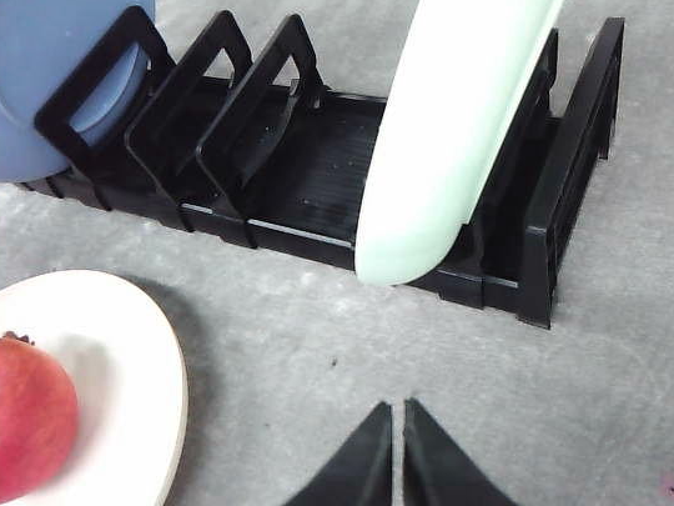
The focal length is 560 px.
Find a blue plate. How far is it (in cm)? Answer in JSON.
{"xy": [43, 29], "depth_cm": 30.2}
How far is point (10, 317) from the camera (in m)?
0.341
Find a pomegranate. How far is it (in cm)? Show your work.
Location: (31, 401)
Edges: (31, 344), (31, 490)
Size in pixels = 490 - 344 = 146 px
Physical size ~ 6.9 cm
Depth = focal length * physical size / size in pixels = 560 * 6.9 / 146 = 26.5 cm
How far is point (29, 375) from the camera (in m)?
0.264
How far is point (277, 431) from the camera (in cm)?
27.3
